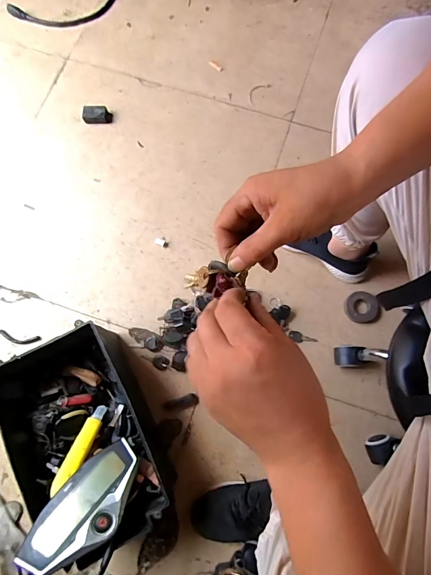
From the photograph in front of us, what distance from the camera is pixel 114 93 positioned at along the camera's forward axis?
872 millimetres

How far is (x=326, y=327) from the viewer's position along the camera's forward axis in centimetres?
70.0

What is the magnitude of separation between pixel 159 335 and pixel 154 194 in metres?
0.33

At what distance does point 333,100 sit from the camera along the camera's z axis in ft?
2.74

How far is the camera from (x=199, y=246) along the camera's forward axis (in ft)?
2.50

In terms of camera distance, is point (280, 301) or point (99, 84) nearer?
point (280, 301)

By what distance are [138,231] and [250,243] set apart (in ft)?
1.81

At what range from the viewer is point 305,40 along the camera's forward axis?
89.1cm

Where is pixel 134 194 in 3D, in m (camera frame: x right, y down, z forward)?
(-0.183, -0.213, 0.797)

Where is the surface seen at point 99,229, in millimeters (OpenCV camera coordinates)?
(-257, -129, 781)

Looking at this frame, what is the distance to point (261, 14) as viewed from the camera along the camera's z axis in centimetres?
91.3

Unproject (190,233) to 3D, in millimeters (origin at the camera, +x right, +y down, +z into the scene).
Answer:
(-53, -121, 767)

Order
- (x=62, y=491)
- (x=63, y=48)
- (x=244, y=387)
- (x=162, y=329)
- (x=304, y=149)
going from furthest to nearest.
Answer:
(x=63, y=48) > (x=304, y=149) > (x=162, y=329) > (x=62, y=491) > (x=244, y=387)

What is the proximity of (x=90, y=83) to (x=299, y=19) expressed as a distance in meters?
0.57

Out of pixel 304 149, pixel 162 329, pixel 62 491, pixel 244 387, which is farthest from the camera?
pixel 304 149

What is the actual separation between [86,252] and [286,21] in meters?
0.80

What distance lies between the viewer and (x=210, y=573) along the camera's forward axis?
1.963 ft

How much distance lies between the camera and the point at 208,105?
0.84 meters

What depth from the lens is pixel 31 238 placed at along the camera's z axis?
0.78 m

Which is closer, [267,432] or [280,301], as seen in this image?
[267,432]

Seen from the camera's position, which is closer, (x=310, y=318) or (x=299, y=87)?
(x=310, y=318)

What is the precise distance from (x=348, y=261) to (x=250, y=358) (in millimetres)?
512

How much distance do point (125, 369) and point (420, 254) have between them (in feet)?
1.86
